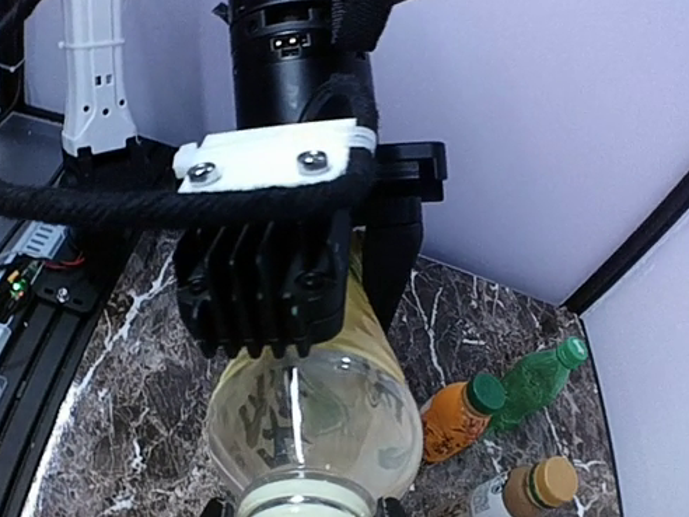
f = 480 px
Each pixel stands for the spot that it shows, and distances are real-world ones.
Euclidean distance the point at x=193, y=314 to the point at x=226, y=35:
54cm
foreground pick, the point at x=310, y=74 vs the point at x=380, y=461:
the point at x=380, y=461
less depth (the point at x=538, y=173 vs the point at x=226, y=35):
the point at x=226, y=35
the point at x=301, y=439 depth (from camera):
10cm
